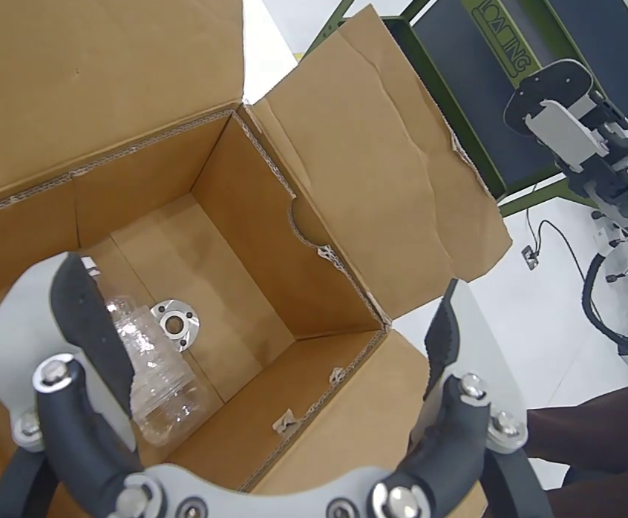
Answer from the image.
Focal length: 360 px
Between pixel (50, 424) and pixel (592, 41), what's the distance?
A. 140.3 centimetres
B. 197.9 centimetres
C. 99.4 centimetres
A.
Between pixel (430, 507) and pixel (394, 216), what's the distance?
A. 7.4 centimetres
B. 13.4 centimetres
C. 24.1 centimetres
C.
Between pixel (456, 358) and pixel (522, 186), what's the distance?
A. 120.7 centimetres
B. 56.6 centimetres
A.
Could you check which is nearer to the camera, pixel (430, 507) or pixel (394, 216)?
A. pixel (394, 216)
B. pixel (430, 507)
B.
From where this photo was taken, how far away is pixel (50, 424)?
A. 12.9 centimetres
B. 6.2 centimetres
B.
What's the depth of pixel (456, 358) in this frame?
A. 9.4 centimetres
B. 41.9 centimetres
C. 19.9 centimetres
A.
Give me the depth of pixel (522, 186).
A. 112.2 centimetres
B. 53.8 centimetres
A.
